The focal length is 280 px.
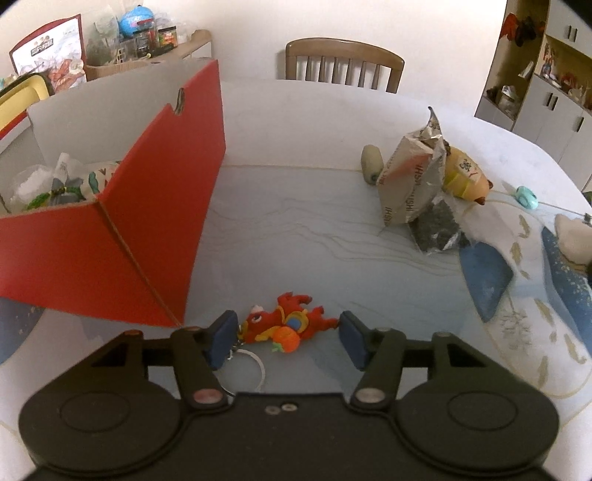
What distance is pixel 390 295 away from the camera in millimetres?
186

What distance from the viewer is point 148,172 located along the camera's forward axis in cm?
11.3

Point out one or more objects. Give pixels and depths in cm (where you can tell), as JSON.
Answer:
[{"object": "red dragon keyring", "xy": [285, 326]}, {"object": "worktop", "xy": [296, 222], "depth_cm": 22.4}]

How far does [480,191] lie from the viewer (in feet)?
0.77

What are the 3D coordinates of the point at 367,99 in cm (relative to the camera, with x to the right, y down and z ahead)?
(13.5, -27.0, 42.0)

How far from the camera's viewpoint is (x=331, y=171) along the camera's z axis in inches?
10.70

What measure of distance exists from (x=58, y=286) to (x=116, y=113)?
0.21 m

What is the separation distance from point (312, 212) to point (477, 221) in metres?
0.18

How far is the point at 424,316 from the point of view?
17.6 centimetres

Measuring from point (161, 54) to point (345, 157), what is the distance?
737 millimetres

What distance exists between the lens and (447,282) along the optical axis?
0.639ft

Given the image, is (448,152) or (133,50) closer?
(448,152)

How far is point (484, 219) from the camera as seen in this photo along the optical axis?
0.25m

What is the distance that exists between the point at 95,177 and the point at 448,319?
286 millimetres

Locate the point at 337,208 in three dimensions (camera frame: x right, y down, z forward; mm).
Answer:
(40, -39, 238)

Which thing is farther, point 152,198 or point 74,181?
point 74,181

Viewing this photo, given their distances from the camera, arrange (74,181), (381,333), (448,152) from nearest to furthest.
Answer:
(381,333) → (74,181) → (448,152)

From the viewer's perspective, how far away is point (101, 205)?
0.257 feet
